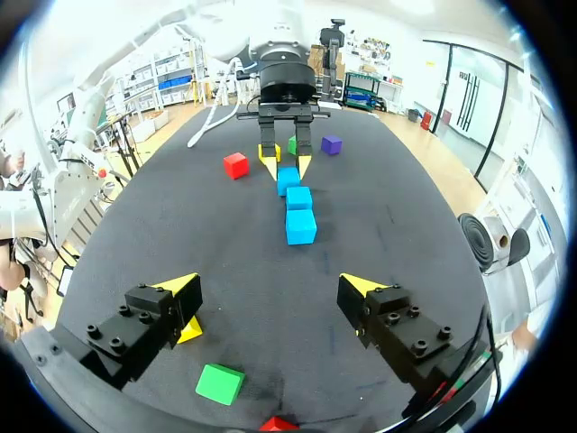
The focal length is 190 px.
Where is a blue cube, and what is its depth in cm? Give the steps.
Position in the image: (301, 225)
Opposite edges: (300, 210), (301, 244)
Span in pixels = sqrt((301 - 300)^2 + (244 - 210)^2) = 34 px
Real span: about 3.9 cm
Depth = focal length * real span / span in pixels = 190 * 3.9 / 34 = 21.8 cm
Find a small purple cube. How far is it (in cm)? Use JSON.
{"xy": [331, 144], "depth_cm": 35.6}
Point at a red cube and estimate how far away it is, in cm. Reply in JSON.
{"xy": [235, 162], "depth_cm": 29.4}
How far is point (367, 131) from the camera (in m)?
0.484
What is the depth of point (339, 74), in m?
2.936
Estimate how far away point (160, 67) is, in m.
2.886
